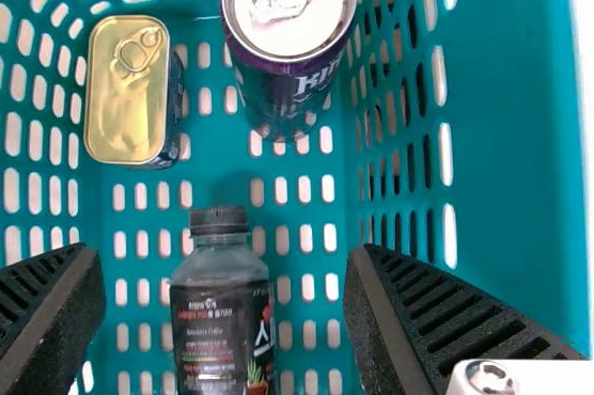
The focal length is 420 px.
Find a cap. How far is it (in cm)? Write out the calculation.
Position in the image: (217, 219)
Edge pixels: (189, 223), (246, 218)
Size in the image = √((246 − 189)² + (223 − 218)²) = 57 px
Actual size ≈ 3.8 cm
Distance = focal length × actual size ÷ size in the image = 420 × 3.8 ÷ 57 = 28.0 cm
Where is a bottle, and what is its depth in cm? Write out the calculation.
Position in the image: (220, 293)
Edge pixels: (174, 342), (274, 334)
Size in the image = √((274 − 174)² + (342 − 334)²) = 100 px
Actual size ≈ 6.3 cm
Distance = focal length × actual size ÷ size in the image = 420 × 6.3 ÷ 100 = 26.5 cm
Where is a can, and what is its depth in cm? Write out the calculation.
Position in the image: (135, 90)
Edge pixels: (130, 164), (139, 16)
Size in the image = √((139 − 130)² + (164 − 16)²) = 148 px
Actual size ≈ 10.4 cm
Distance = focal length × actual size ÷ size in the image = 420 × 10.4 ÷ 148 = 29.5 cm
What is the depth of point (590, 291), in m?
0.11
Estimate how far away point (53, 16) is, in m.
0.28
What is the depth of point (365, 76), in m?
0.26
